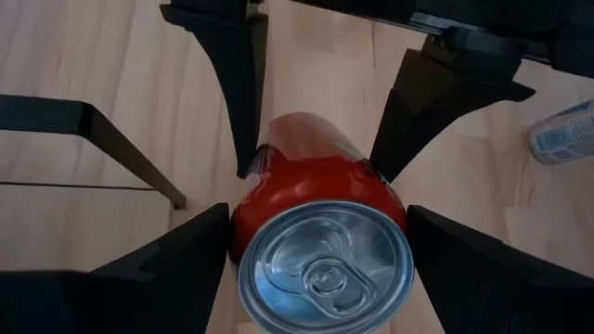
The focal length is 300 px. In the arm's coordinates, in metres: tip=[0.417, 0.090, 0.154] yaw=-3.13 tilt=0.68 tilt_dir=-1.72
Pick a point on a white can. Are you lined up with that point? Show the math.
White can: at (560, 135)
Spot straight below the gripper: (326, 222)
Gap right in the picture ~ 0.283 m
Gap up in the picture ~ 0.114 m
Picture right, in the arm's axes = (cos(yaw), sin(yaw)) = (cos(-3.13), sin(-3.13)) = (-1.000, -0.012)
Picture up, in the arm's axes = (-sin(yaw), cos(yaw)) = (0.012, -1.000)
Move = gap right * picture right + gap up * picture up = 0.283 * (-1.000, -0.012) + 0.114 * (0.012, -1.000) = (-0.282, -0.117) m
New position = tip + move = (0.417, 0.090) + (-0.282, -0.117) = (0.135, -0.027) m
Length of the move = sqrt((-0.282)**2 + (-0.117)**2) = 0.305 m
Lined up (within 0.02 m)? 0.305 >= 0.02, so no
